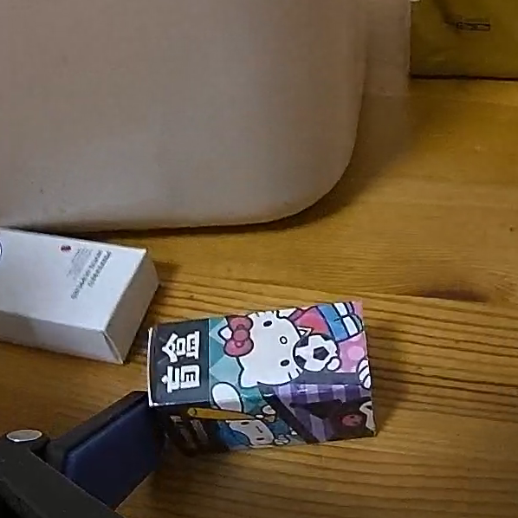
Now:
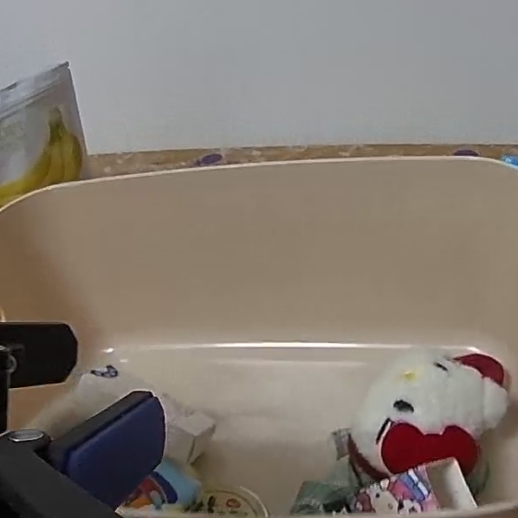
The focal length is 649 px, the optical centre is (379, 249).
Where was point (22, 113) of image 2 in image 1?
out of view
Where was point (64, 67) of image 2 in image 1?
out of view
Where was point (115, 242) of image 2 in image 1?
out of view
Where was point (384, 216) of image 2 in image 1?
out of view
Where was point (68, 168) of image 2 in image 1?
out of view
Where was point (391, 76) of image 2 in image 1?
out of view
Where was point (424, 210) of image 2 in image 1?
out of view
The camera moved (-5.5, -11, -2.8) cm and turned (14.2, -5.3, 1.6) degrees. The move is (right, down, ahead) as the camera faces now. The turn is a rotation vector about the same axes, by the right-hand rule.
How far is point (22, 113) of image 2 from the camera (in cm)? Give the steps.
Same point in image 1: out of view, so can't triangulate
Depth by eye ~ 42.1 cm
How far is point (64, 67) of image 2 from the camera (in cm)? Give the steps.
Same point in image 1: out of view, so can't triangulate
Depth by eye ~ 44.5 cm
